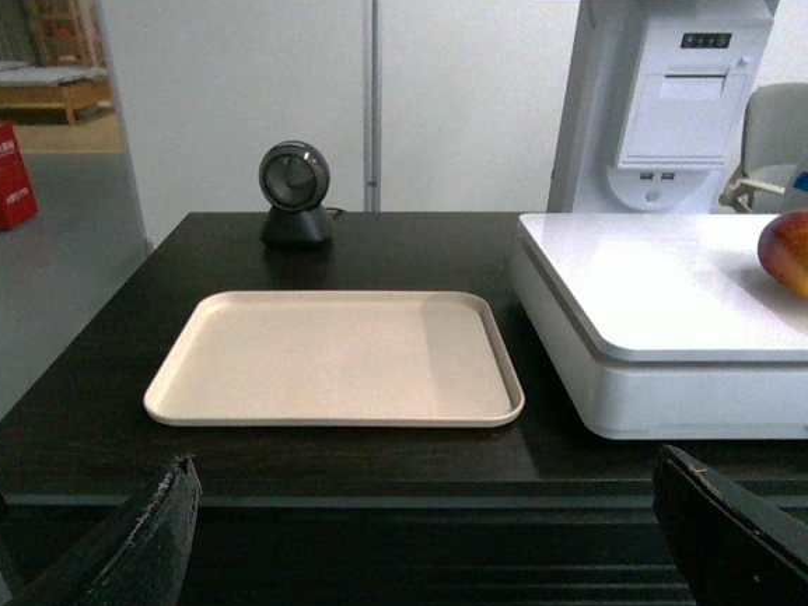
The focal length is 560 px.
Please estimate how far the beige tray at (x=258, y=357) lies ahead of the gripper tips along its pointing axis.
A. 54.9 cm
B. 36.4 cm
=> B.
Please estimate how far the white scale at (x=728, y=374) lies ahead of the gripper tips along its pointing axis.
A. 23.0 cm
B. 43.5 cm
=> A.
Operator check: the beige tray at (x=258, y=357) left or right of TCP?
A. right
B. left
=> B.
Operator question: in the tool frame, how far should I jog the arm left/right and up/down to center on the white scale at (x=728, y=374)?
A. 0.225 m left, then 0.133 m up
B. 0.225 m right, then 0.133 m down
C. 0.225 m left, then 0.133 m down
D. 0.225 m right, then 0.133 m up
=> B.
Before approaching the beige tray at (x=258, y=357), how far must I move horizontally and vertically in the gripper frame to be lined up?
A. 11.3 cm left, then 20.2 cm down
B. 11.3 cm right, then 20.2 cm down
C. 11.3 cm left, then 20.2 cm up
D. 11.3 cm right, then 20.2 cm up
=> A.
